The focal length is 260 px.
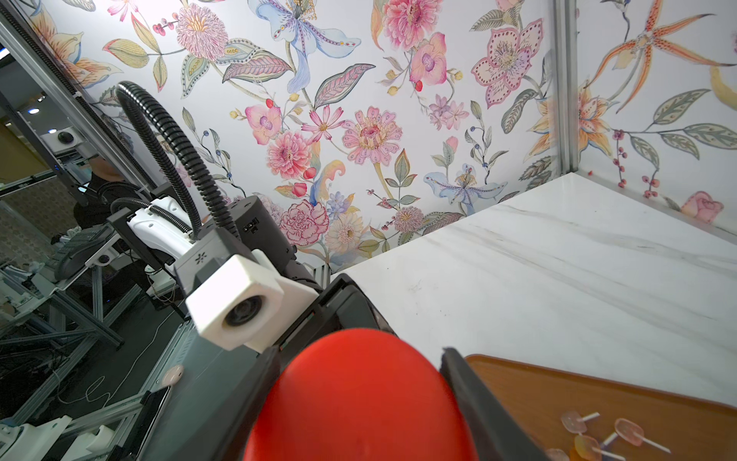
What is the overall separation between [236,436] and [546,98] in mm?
849

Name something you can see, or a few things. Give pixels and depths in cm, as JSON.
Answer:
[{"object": "brown rounded tray", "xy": [559, 392], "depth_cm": 34.3}]

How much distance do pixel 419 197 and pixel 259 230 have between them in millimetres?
604

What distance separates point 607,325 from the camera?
15.06 inches

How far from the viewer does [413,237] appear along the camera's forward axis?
0.813 meters

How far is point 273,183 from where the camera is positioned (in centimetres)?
69.9

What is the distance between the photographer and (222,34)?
21.42 inches

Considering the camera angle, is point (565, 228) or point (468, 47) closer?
point (565, 228)

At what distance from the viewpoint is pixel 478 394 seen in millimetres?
71

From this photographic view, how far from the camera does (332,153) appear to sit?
675 mm

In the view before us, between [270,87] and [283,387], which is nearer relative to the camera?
[283,387]

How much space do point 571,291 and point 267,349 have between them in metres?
0.535

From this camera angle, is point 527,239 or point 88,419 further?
point 88,419

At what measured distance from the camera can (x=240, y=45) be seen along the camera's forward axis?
555 millimetres

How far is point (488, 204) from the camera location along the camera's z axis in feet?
2.559

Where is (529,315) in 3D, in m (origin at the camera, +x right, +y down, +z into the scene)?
(0.292, 0.151, 0.442)

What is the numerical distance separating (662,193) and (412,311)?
53.9cm

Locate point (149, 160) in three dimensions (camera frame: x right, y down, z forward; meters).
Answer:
(-0.522, -0.140, 0.638)
